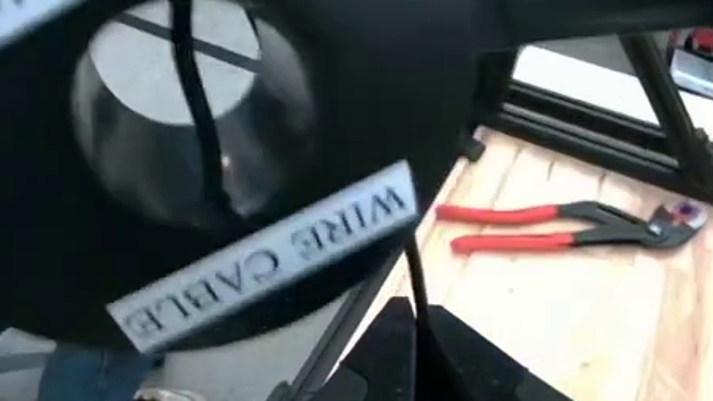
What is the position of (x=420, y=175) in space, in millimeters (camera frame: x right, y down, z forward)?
(8, -3, 64)

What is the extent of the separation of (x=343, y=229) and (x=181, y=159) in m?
0.022

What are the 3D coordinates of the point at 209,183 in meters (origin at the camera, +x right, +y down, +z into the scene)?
(-0.018, -0.002, 0.063)

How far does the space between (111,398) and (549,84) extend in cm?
78.9

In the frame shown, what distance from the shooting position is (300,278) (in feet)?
0.214

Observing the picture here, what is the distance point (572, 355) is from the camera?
37.5cm

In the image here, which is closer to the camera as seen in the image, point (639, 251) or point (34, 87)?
point (34, 87)

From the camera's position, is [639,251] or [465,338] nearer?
[465,338]

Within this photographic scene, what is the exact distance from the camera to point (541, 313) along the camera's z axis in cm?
39.9

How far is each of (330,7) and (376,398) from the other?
46mm

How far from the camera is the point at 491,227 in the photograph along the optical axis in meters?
0.456

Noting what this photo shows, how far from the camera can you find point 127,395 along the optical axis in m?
0.814

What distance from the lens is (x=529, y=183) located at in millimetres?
499

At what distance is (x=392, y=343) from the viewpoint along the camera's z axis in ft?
0.268

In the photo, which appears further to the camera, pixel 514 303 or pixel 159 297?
pixel 514 303

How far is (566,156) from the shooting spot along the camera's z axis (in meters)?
0.525

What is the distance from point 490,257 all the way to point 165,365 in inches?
37.12

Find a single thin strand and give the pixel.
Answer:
(417, 273)
